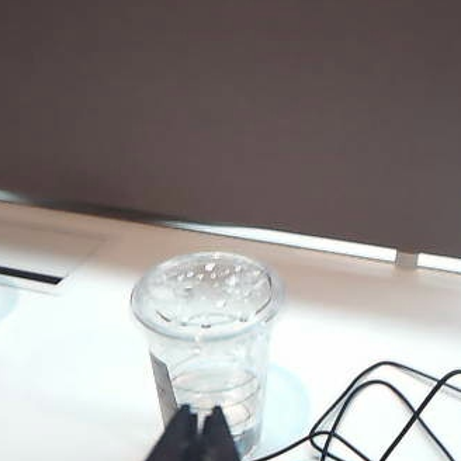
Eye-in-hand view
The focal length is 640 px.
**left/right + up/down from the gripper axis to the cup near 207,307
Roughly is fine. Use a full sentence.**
To center the cup near 207,307 on the tool axis, the gripper moves 1 inch to the left and 7 inches down.

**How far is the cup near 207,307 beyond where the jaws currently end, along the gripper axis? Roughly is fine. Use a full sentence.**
Counting only the direction the gripper points, the cup near 207,307 is ahead of the jaw tips by 9 inches.

